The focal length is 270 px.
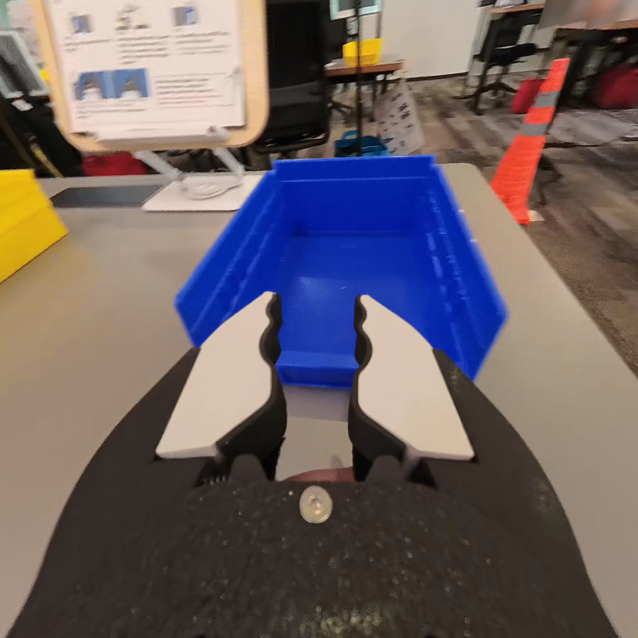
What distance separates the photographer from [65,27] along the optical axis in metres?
0.389

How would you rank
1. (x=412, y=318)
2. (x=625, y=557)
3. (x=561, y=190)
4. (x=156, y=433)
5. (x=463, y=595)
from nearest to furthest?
(x=463, y=595), (x=156, y=433), (x=625, y=557), (x=412, y=318), (x=561, y=190)

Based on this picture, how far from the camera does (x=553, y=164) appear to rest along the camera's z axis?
2.127m

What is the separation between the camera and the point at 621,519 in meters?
0.167

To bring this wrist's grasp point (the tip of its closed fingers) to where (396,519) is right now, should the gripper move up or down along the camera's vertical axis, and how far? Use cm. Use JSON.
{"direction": "down", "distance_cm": 4.6}

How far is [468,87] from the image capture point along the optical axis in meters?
4.154

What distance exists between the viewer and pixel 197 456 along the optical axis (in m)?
0.060

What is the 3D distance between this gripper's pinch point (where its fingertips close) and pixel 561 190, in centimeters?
252.8

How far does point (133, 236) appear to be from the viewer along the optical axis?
465 mm

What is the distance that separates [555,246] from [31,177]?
1996 millimetres

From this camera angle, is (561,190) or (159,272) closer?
(159,272)

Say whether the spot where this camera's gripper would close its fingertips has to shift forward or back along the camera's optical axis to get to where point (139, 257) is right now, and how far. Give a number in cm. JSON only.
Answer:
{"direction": "forward", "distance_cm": 27.6}

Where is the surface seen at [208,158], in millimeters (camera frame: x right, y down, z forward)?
(-1135, -1649, 2742)

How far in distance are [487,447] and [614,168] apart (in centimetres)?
313.5

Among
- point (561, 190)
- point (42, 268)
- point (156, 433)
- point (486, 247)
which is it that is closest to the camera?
point (156, 433)

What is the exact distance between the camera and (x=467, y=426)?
0.067m

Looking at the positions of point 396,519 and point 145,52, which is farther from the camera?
point 145,52

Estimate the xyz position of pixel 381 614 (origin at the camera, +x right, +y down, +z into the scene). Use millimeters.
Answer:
(9, 42, 38)

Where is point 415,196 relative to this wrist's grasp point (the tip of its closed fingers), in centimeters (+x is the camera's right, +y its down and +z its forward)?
(13.4, -16.0, 22.8)

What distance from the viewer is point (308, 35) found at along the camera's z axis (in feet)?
4.178

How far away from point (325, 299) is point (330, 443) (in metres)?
0.165

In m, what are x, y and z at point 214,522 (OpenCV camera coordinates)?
(-0.018, 0.035, 0.047)

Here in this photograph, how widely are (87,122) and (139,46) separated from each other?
0.454 ft

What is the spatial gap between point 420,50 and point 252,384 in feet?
20.066

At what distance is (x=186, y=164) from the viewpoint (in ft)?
9.285

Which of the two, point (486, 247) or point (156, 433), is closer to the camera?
point (156, 433)

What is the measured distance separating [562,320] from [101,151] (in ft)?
2.242
